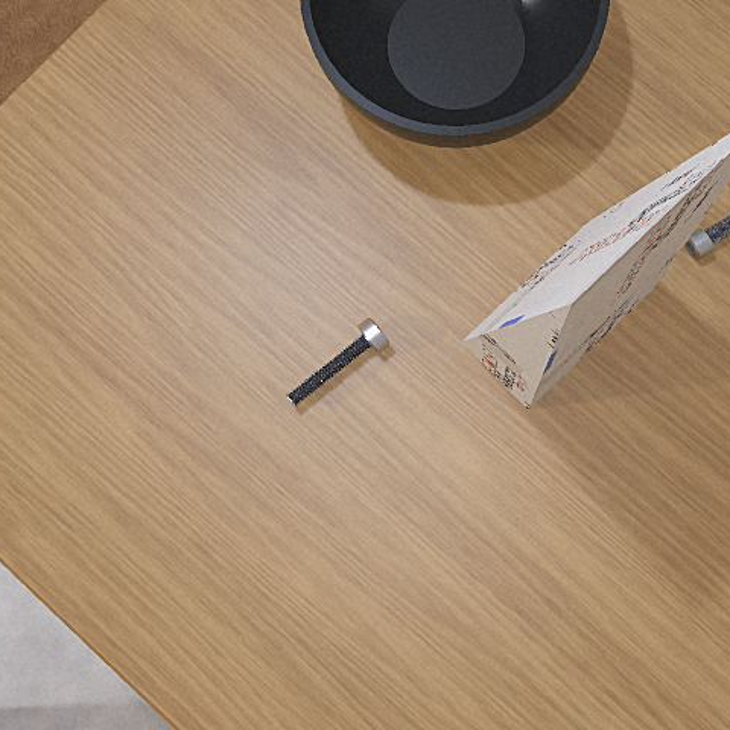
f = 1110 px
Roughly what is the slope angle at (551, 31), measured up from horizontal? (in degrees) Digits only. 44
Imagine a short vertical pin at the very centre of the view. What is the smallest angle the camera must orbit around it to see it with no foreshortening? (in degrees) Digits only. 79
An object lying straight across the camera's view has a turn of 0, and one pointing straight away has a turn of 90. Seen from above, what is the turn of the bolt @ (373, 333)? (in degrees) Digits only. 38
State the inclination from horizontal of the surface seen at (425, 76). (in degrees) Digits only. 0
